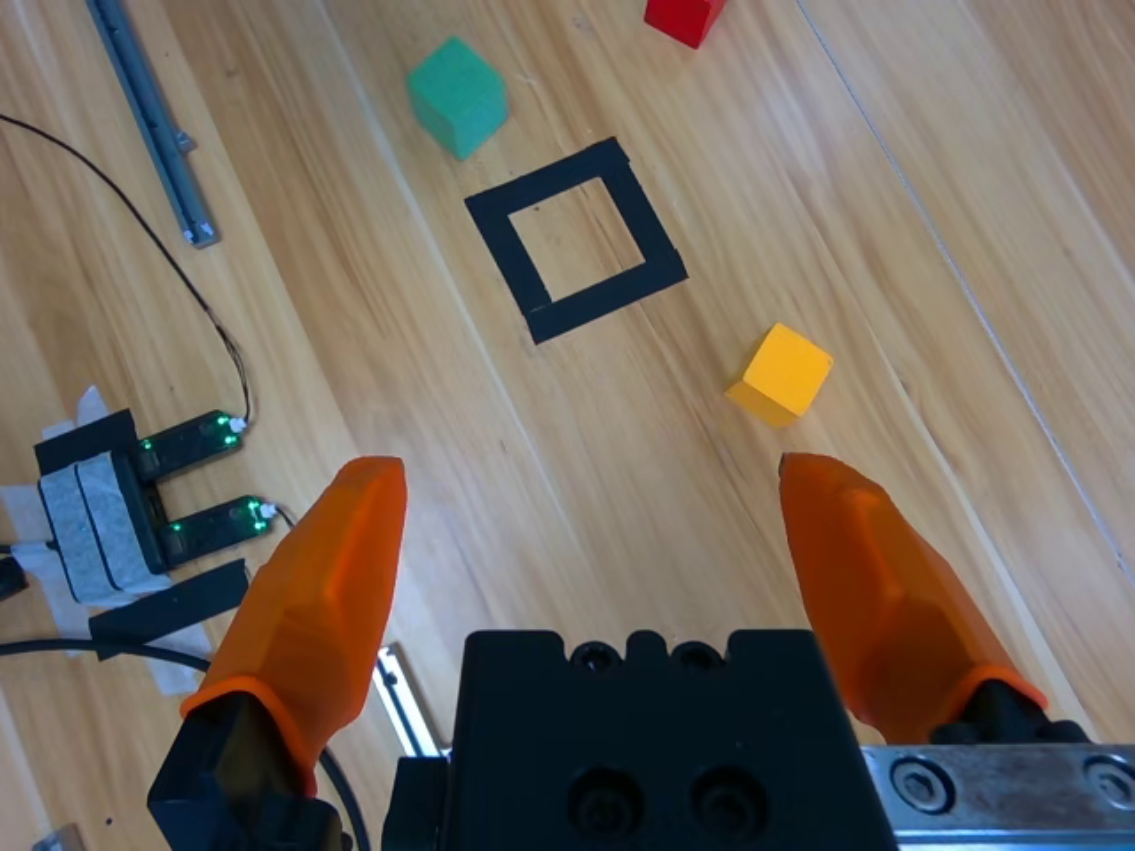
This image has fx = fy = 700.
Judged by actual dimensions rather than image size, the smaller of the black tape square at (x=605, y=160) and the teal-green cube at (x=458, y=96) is the teal-green cube.
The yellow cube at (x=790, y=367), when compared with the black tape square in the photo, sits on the right.
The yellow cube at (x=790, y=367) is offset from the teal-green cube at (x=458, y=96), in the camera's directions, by 18cm right, 15cm down and 1cm back.
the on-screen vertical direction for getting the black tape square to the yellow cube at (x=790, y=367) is down
